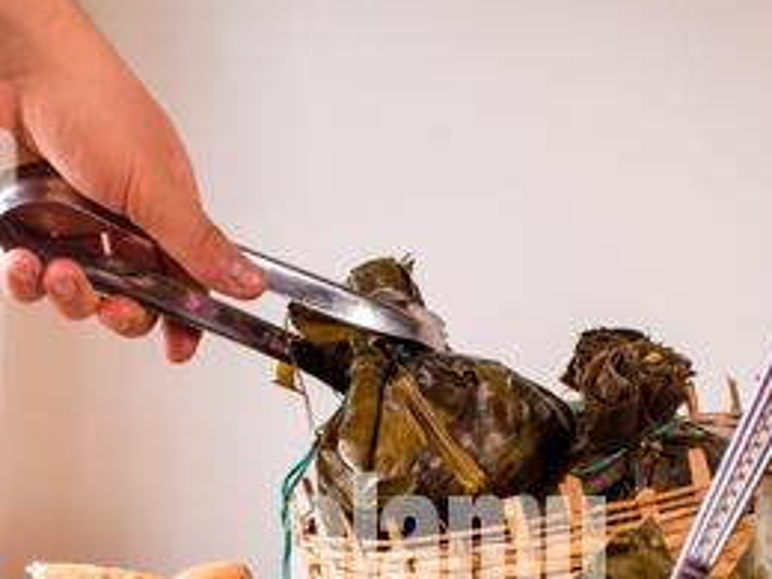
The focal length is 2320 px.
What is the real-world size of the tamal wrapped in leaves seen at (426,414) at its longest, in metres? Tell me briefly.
In real life, the tamal wrapped in leaves seen at (426,414) is about 0.16 m long.

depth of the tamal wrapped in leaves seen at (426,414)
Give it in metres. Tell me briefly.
The depth of the tamal wrapped in leaves seen at (426,414) is 1.30 m.

